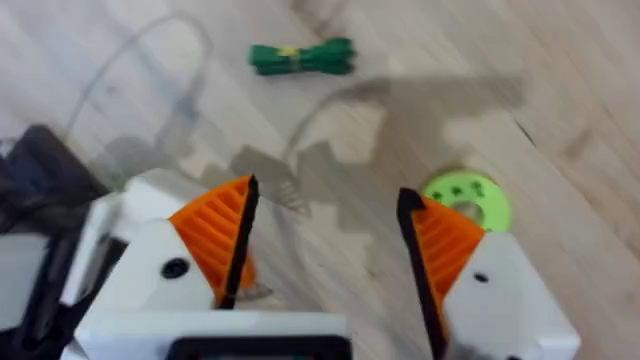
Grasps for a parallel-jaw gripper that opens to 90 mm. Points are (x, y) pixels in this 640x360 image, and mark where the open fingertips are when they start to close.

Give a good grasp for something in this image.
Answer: [[302, 37], [303, 83]]

